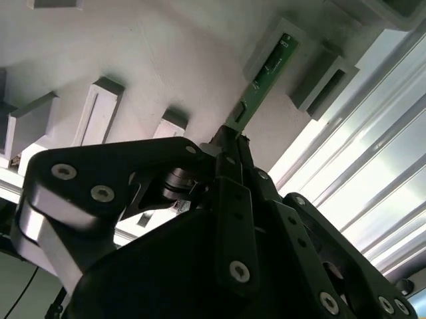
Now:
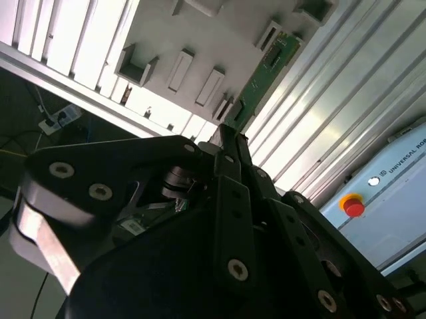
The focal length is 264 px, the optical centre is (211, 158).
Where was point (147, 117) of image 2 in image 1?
hidden
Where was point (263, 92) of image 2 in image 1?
moved
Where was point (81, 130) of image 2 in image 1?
hidden
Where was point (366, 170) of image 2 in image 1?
out of view
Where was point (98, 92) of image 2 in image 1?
out of view
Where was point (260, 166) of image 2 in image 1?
hidden
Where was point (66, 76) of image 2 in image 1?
out of view
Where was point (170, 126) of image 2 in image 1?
hidden
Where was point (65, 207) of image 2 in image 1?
on the gripper
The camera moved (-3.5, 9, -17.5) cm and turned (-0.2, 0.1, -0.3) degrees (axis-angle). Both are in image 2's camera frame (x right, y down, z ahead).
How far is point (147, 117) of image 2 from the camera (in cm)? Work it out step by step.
Match in image 1: hidden, so can't triangulate
Depth: about 40.9 cm
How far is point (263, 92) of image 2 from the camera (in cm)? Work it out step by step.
Match in image 1: it moved, so can't triangulate
Depth: about 15.8 cm
